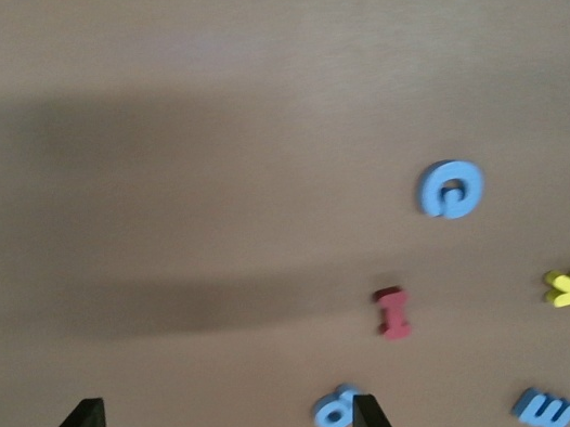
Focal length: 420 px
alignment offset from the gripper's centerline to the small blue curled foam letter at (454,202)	12.0cm right, 7.8cm up
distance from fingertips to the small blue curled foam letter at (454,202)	16.2cm
